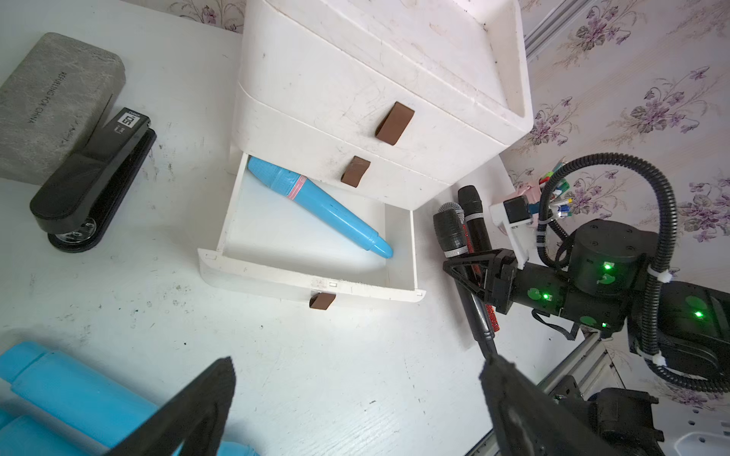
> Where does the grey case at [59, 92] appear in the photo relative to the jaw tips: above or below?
In the photo, the grey case at [59, 92] is above the jaw tips.
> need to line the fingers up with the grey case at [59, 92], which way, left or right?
I'm going with left.
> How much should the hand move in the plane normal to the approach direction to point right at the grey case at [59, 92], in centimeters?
It's 31 centimeters left and 8 centimeters up.
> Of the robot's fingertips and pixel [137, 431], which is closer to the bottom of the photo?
Pixel [137, 431] is nearer the bottom of the photo than the robot's fingertips.
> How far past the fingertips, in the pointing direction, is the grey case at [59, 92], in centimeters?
About 23 centimeters, forward only.
